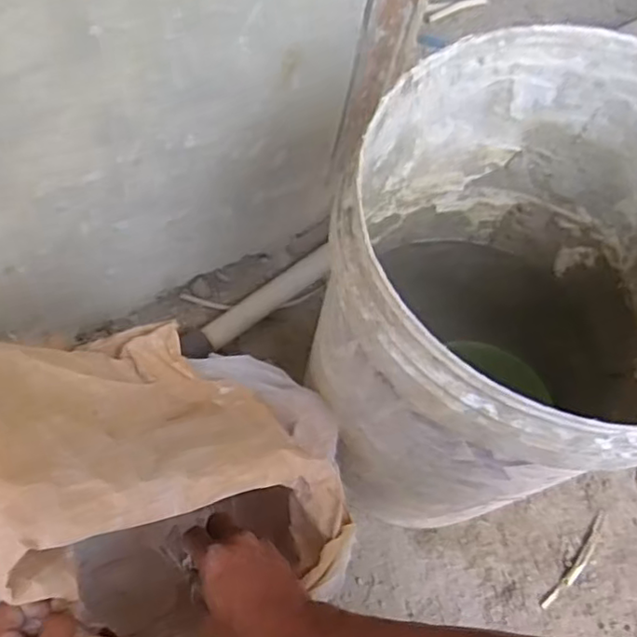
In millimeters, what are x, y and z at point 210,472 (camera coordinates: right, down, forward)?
(-83, 118, 448)

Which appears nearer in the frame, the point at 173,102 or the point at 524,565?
the point at 173,102

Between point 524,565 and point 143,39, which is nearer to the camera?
point 143,39

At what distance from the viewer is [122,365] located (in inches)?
22.75

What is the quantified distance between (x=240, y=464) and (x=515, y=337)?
0.412 metres

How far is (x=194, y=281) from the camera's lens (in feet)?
2.665

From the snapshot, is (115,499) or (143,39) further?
(143,39)

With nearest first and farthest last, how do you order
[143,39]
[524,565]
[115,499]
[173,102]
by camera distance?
[115,499], [143,39], [173,102], [524,565]

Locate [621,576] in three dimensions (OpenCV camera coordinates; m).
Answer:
(0.337, 0.302, 0.723)

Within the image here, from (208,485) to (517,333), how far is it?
446mm

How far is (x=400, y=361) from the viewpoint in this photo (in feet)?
1.377

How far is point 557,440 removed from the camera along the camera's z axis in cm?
40.2

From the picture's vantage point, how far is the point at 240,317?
2.551ft

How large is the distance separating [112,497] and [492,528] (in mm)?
488

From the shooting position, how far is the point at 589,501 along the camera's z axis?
0.768m

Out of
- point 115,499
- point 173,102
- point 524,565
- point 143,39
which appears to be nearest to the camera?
point 115,499

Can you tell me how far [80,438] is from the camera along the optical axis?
0.449 meters

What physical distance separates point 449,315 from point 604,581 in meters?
0.352

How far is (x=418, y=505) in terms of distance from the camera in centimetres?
61.5

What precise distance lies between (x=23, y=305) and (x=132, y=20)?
29.7cm

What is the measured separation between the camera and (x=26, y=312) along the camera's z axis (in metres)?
0.654

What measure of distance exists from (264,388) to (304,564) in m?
0.171

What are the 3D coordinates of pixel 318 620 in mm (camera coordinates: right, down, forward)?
(0, 227, 433)
